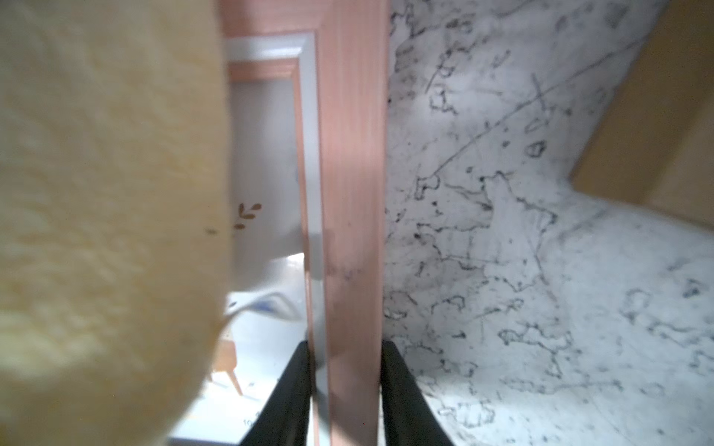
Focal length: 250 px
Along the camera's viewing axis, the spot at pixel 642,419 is 88 mm out.
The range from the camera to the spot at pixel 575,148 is 71 mm.
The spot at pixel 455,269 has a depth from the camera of 84 mm.
